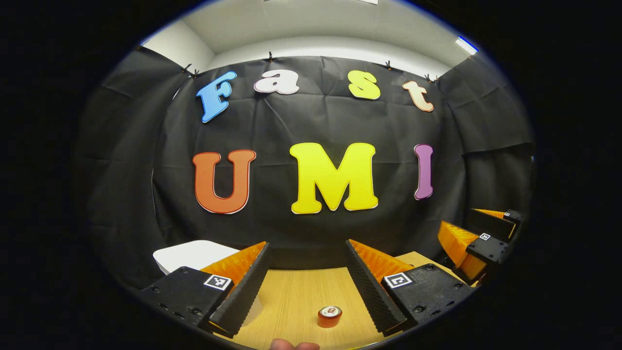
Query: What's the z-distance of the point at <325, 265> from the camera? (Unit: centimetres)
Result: 59.3
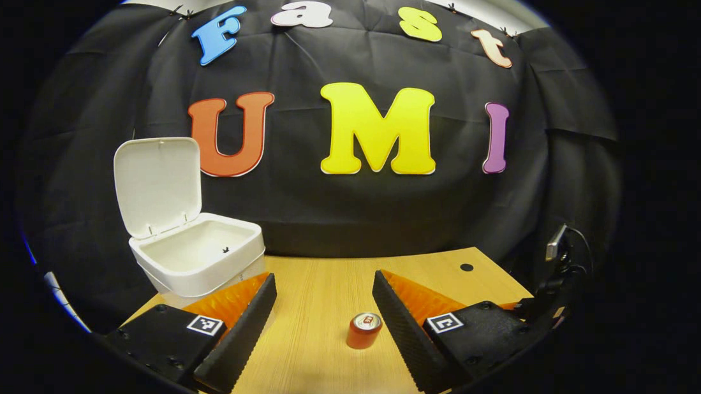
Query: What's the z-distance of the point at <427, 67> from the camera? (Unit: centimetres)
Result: 51.4
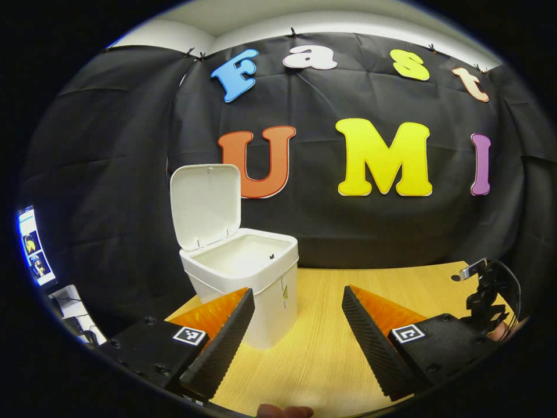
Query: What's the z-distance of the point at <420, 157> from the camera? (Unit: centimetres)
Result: 47.5
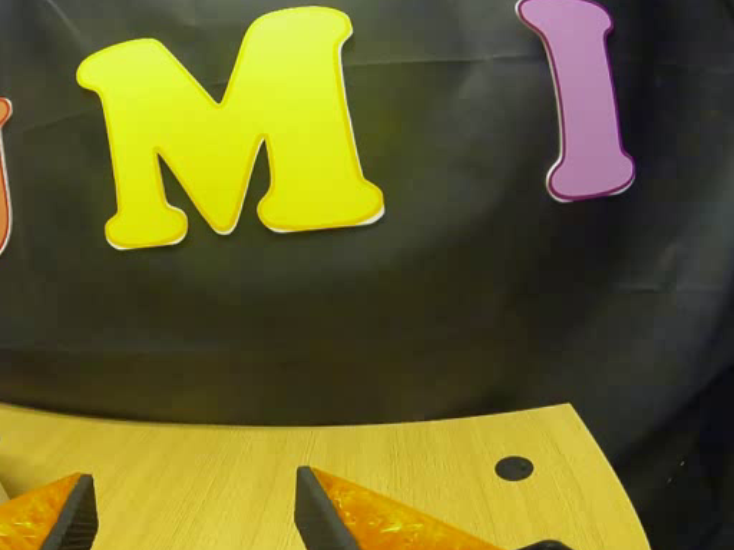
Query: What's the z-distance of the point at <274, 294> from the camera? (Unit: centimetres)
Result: 57.8
